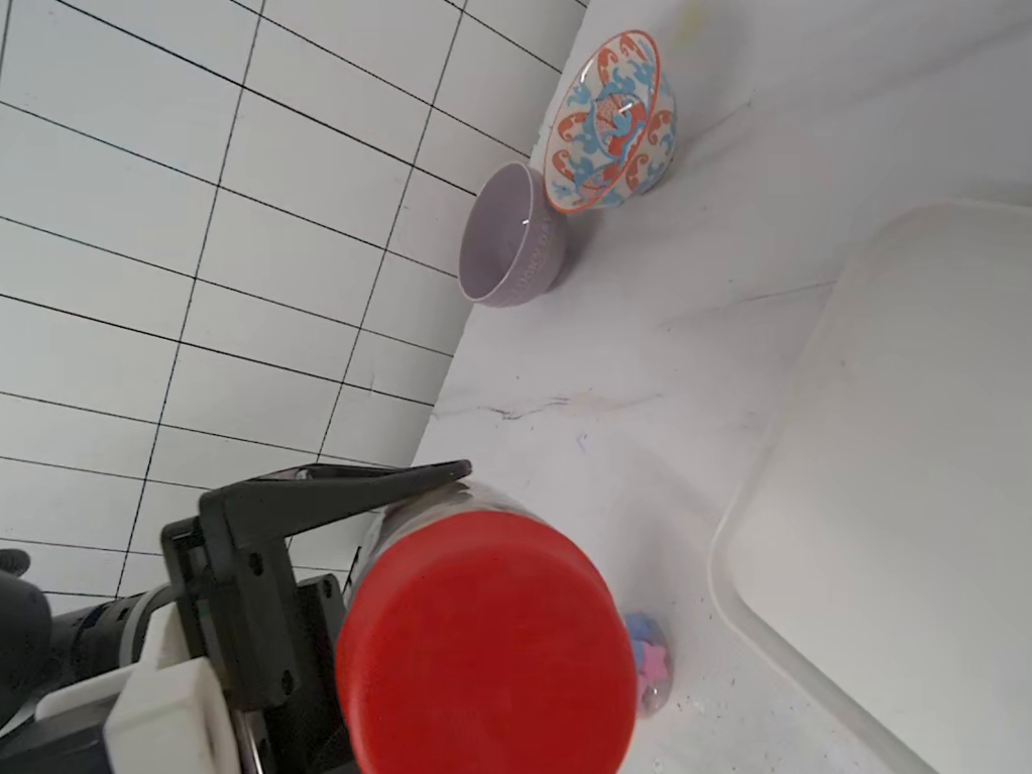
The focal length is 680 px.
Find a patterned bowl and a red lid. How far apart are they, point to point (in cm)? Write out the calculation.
Patterned bowl: pixel (593, 155), depth ≈ 53.8 cm
Red lid: pixel (485, 673), depth ≈ 14.3 cm
Offset in the image plane ≈ 27.3 cm
Depth offset = 53.8 - 14.3 = 39.5 cm
Straight-line distance = √(offset in the image plane² + depth offset²) = √(27.3² + 39.5²) = 48.0 cm
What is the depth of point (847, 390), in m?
0.346
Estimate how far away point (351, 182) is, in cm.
65.9
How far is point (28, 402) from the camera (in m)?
0.621
